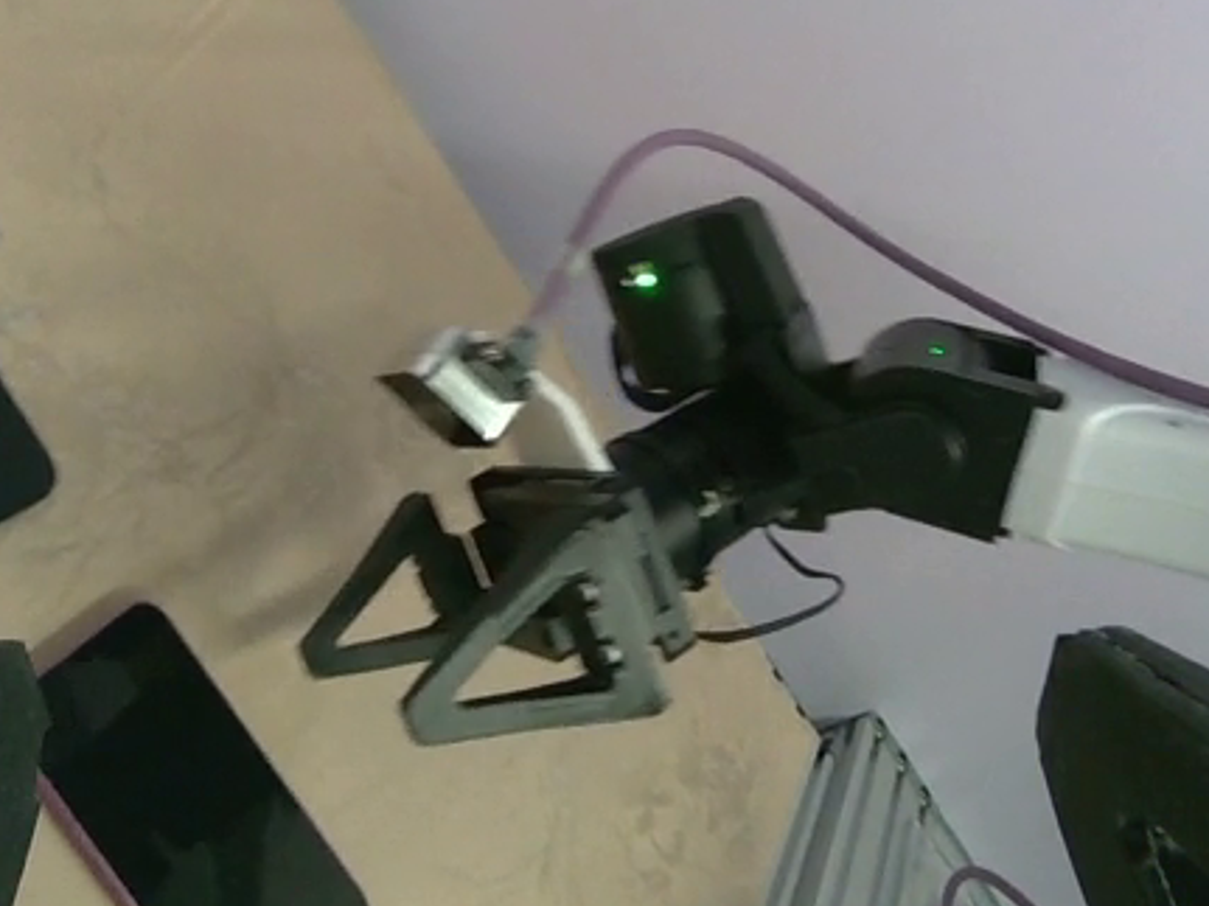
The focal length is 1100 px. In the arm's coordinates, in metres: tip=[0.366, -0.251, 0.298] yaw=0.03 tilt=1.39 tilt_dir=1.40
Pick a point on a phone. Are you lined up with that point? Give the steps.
Phone: at (186, 820)
Spot straight below the gripper: below the picture
Offset right in the picture ≈ 0.115 m
Offset up in the picture ≈ 0.111 m
Picture right, in the arm's axes = (cos(yaw), sin(yaw)) = (cos(0.03), sin(0.03)) = (1.000, 0.030)
Picture up, in the arm's axes = (-sin(yaw), cos(yaw)) = (-0.030, 1.000)
Move = offset right × picture right + offset up × picture up = 0.115 × (1.000, 0.030) + 0.111 × (-0.030, 1.000) = (0.112, 0.114) m
Goal = tip + move = (0.366, -0.251) + (0.112, 0.114) = (0.478, -0.137) m
Distance to move = √(0.112² + 0.114²) = 0.160 m
Lined up (within 0.02 m)? 0.160 ≥ 0.02, so no
